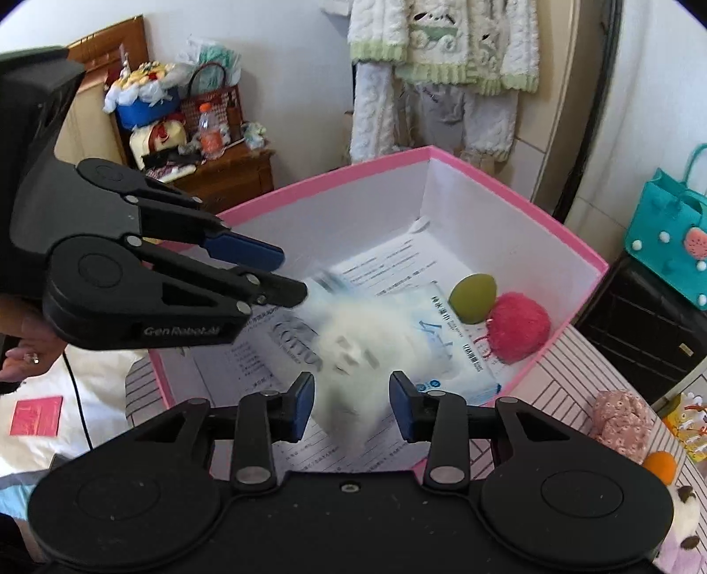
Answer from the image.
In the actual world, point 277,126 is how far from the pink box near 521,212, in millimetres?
1243 millimetres.
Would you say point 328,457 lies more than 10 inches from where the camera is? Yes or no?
No.
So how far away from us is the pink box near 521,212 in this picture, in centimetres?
24.1 centimetres.
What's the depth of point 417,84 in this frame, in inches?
42.4 inches.
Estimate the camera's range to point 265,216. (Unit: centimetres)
24.0 centimetres.
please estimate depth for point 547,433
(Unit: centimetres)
6.8 centimetres.
